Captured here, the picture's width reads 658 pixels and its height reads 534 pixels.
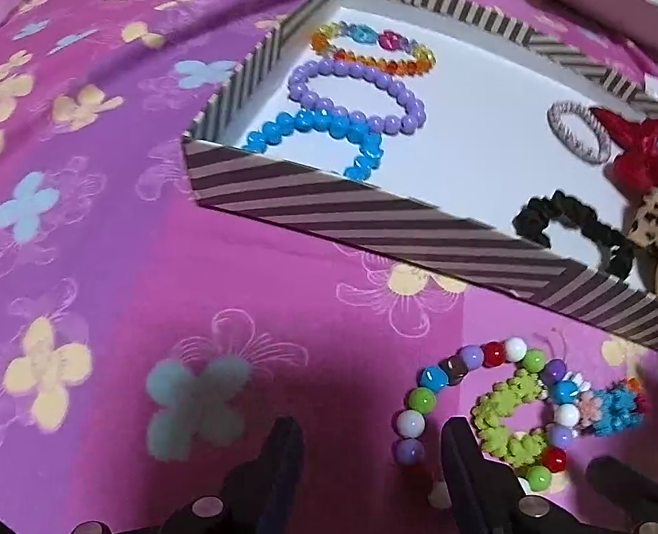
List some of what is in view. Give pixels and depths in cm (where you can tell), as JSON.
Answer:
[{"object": "green bracelet", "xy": [502, 411]}, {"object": "striped box", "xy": [373, 218], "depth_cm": 14.6}, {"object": "big-bead multicolour bracelet", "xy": [435, 384]}]

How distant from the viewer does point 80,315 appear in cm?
13.8

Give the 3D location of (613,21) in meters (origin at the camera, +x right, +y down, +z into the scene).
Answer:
(0.372, -0.362, 0.395)

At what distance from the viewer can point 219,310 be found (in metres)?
0.146

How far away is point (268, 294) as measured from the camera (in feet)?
0.499

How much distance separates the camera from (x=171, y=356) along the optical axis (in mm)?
135

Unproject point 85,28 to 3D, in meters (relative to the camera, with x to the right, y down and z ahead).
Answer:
(-0.204, -0.203, 0.255)

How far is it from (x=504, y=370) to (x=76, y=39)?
1.204 feet

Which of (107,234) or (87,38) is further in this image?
(87,38)

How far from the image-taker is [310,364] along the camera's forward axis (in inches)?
5.51

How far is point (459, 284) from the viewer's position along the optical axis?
165 millimetres

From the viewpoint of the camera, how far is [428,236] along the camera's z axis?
0.475 feet

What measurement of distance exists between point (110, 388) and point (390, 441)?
0.100m

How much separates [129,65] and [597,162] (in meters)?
0.303

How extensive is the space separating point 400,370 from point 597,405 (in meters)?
0.079

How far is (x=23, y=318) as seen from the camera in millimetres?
134

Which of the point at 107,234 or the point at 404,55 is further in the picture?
the point at 404,55

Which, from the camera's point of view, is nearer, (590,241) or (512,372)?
(512,372)
